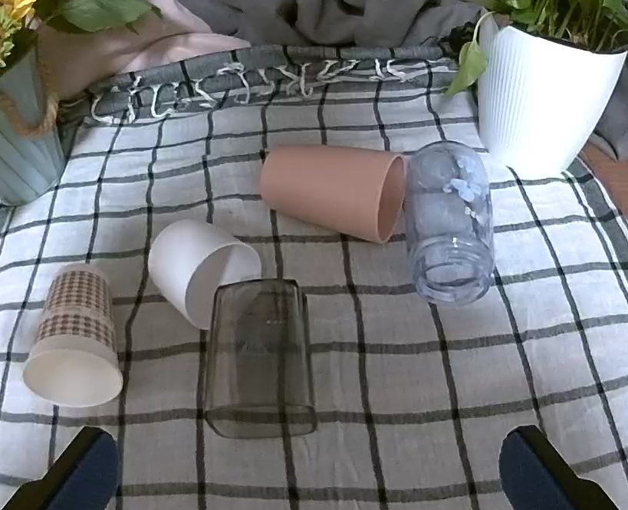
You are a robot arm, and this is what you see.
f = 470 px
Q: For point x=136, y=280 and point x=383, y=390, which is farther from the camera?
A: point x=136, y=280
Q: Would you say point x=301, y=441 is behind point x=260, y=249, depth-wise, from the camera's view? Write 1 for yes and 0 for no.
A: 0
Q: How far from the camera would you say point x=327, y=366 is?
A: 33cm
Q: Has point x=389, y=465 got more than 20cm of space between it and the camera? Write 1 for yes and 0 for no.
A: 1
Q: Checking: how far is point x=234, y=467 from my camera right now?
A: 28cm
